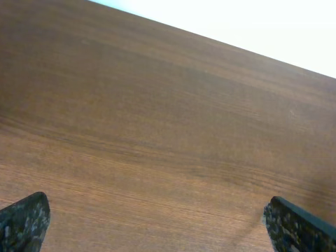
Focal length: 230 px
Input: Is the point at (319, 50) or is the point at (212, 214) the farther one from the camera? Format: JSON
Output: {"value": "point at (319, 50)"}
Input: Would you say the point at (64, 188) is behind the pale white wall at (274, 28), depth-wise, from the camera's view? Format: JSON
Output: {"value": false}
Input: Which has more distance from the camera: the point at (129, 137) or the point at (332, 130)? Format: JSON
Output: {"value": "point at (332, 130)"}
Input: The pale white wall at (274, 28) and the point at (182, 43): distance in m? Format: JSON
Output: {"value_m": 0.251}
